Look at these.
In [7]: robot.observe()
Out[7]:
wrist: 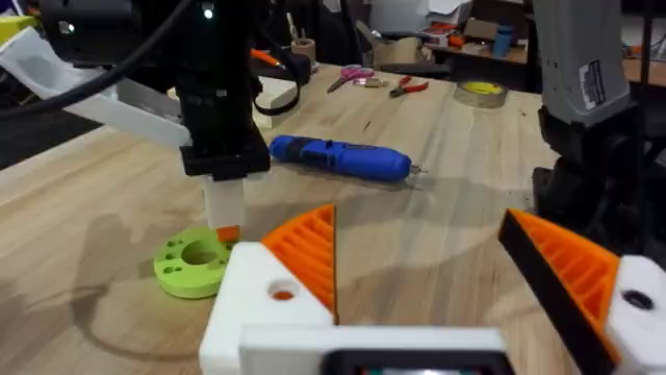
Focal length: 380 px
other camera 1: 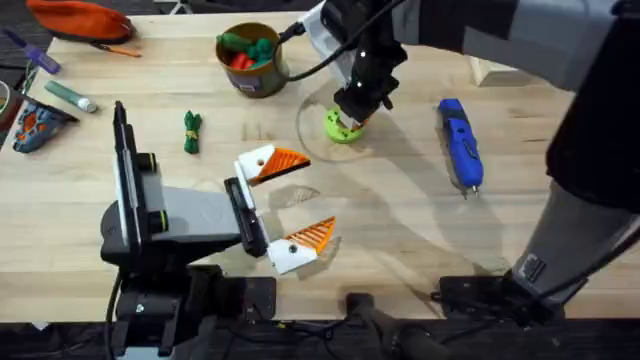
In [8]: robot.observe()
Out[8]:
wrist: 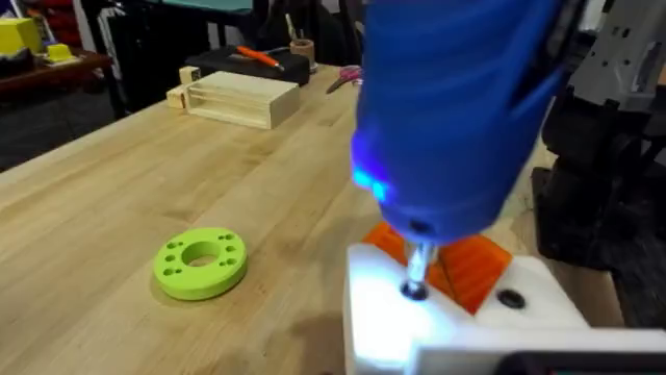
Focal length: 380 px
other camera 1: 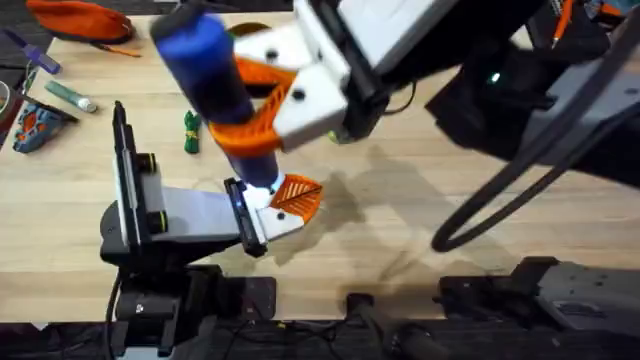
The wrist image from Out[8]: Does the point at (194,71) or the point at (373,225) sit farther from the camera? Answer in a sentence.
The point at (194,71) is farther.
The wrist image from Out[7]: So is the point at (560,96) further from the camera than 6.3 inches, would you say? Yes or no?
Yes
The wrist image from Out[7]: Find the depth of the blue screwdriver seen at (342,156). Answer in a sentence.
It's about 20.5 inches away.
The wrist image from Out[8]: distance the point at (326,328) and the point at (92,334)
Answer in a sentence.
I get 7.8 inches.
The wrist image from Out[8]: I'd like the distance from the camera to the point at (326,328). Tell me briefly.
Depth: 13.1 inches.
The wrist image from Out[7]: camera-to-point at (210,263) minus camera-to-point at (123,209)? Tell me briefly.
Something like -3.9 inches.
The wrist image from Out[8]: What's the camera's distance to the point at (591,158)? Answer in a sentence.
It's 15.4 inches away.
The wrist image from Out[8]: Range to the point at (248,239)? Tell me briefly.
16.8 inches from the camera.
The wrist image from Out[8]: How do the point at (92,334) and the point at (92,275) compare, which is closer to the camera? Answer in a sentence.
That's the point at (92,334).
